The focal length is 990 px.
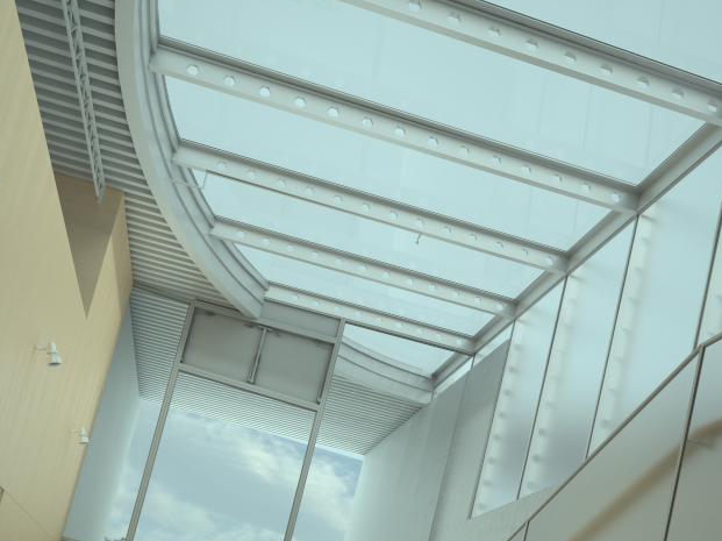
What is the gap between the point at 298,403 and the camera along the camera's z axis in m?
13.7

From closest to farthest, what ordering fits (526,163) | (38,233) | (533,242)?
(38,233)
(526,163)
(533,242)

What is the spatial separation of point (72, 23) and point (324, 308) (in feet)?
21.3

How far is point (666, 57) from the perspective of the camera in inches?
315

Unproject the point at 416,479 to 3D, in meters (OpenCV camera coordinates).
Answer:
(0.76, 2.82, 13.67)

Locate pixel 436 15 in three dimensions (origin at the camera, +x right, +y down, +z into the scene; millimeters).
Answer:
(558, -1724, 7929)

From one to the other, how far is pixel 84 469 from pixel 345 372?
3735 millimetres

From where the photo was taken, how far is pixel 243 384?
44.7 feet

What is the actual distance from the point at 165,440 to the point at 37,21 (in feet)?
20.0

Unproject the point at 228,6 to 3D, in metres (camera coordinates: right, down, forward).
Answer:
(-0.99, -1.91, 8.66)

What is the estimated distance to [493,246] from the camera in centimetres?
1128

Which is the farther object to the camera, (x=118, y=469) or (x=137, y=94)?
(x=118, y=469)

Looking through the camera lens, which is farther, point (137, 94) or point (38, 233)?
point (137, 94)

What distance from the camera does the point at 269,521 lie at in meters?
13.1

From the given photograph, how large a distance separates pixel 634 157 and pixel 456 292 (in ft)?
13.6

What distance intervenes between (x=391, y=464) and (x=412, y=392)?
1.09 m

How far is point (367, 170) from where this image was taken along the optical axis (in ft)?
34.8

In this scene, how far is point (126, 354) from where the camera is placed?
13.5 m

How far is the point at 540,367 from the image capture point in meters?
11.2

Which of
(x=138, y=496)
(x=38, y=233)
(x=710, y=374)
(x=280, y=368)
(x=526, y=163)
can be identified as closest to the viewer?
(x=710, y=374)

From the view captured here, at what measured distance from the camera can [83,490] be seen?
12757 mm

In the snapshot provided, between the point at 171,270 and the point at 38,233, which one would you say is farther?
the point at 171,270

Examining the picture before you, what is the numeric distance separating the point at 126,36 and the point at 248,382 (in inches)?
247
